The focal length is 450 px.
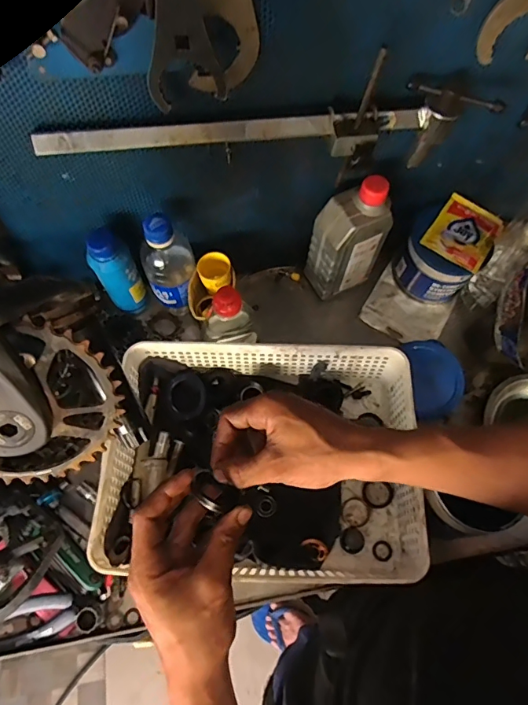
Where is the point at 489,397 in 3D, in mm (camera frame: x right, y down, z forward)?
(293, 59, 587)

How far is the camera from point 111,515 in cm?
48.0

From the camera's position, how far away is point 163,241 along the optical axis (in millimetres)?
496

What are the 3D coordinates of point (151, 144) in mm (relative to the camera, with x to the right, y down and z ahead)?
(-103, -191, 414)

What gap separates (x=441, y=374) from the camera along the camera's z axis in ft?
1.945

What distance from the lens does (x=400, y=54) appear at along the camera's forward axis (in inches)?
16.12

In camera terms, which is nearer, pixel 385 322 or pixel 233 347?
pixel 233 347

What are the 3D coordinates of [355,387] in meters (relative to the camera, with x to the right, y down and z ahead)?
(0.119, 0.045, 0.587)

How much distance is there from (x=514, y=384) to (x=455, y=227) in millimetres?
215

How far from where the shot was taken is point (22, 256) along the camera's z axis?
1.845 ft

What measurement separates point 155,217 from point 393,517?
42.7 centimetres

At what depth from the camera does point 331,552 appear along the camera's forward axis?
1.645ft

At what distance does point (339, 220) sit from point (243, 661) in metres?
1.106

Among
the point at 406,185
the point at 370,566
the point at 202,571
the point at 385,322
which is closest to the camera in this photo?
the point at 202,571

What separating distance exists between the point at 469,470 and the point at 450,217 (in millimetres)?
372

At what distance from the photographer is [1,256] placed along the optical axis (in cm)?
51.1

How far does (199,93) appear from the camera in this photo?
0.399 meters

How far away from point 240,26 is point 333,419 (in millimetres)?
325

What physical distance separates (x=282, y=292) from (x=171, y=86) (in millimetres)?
310

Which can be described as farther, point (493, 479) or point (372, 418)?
point (372, 418)

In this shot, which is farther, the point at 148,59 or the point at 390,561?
the point at 390,561

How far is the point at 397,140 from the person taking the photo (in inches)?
19.53

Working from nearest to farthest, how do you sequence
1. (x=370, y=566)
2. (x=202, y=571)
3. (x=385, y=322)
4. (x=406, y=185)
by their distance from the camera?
(x=202, y=571), (x=370, y=566), (x=406, y=185), (x=385, y=322)
